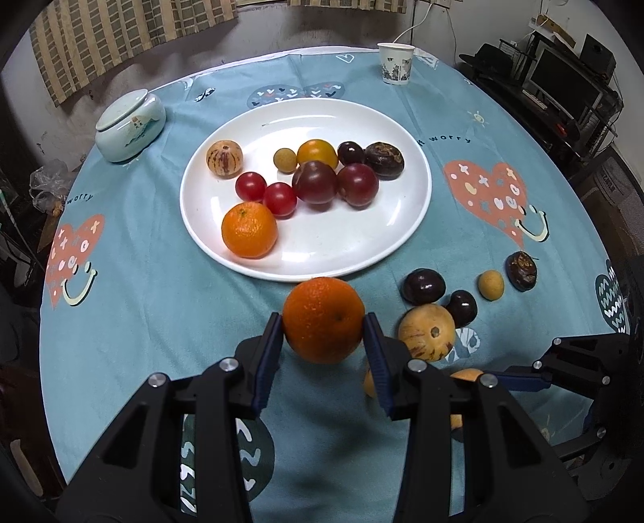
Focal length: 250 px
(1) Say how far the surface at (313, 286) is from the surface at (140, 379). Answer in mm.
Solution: 188 mm
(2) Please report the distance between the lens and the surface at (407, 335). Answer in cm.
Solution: 16.2 cm
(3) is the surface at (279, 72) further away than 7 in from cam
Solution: yep
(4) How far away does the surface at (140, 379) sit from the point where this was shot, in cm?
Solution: 15.6 cm
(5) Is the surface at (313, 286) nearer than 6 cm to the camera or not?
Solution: nope
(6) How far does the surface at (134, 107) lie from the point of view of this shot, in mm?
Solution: 241 mm
